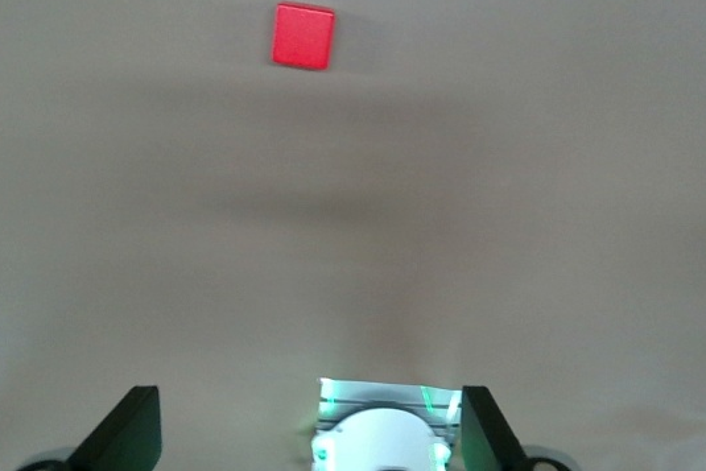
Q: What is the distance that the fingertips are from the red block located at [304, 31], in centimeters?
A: 34.4
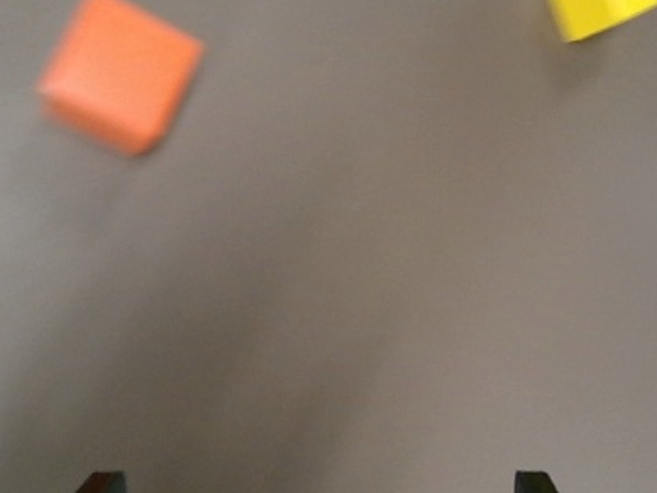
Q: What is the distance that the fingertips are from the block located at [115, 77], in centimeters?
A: 20.1
